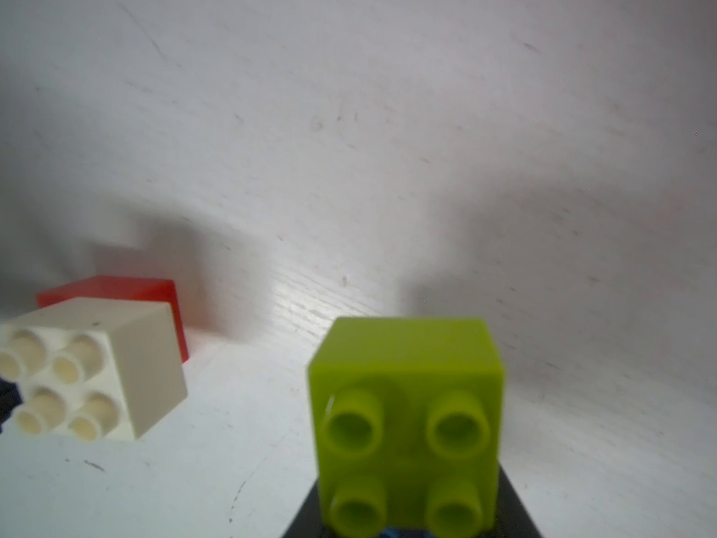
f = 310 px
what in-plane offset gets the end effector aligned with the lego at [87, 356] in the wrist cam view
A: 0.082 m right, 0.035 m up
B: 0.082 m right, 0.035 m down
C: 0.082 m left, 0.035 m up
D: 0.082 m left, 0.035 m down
C: 0.082 m left, 0.035 m up
